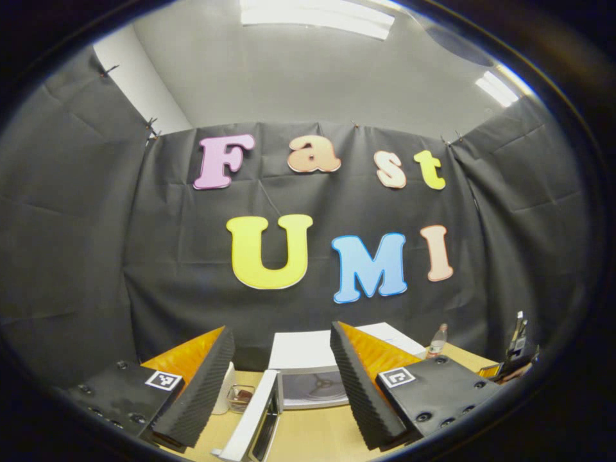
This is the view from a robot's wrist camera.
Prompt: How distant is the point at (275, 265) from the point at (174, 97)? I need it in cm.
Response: They're about 256.0 cm apart.

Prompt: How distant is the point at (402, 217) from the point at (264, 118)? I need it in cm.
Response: They're about 224.4 cm apart.

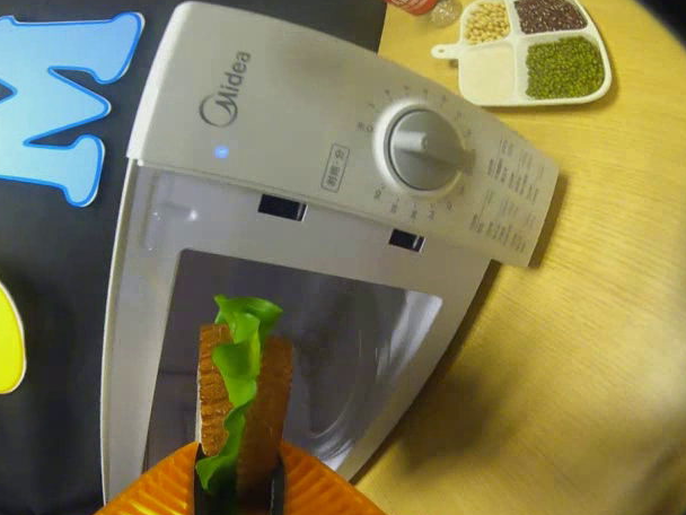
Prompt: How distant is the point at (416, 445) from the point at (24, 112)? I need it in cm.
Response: They're about 68.2 cm apart.

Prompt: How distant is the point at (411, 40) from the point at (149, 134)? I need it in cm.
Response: They're about 44.1 cm apart.

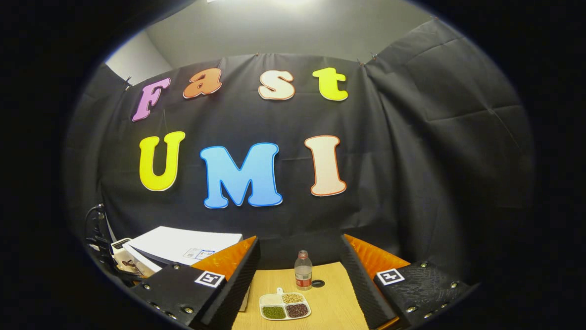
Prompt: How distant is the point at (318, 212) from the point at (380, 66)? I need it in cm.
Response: They're about 103.5 cm apart.

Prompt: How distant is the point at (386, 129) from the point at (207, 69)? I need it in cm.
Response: They're about 108.1 cm apart.

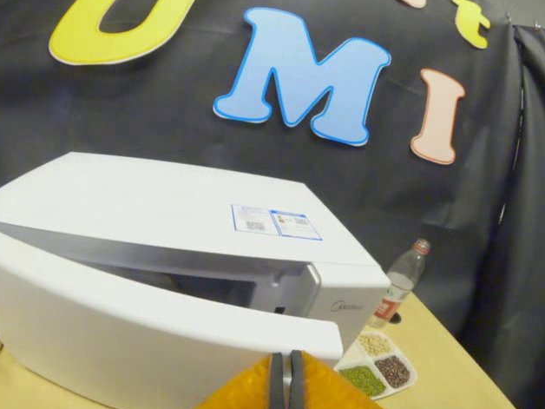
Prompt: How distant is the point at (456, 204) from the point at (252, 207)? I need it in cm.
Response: They're about 70.3 cm apart.

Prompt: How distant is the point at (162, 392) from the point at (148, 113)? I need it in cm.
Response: They're about 51.4 cm apart.

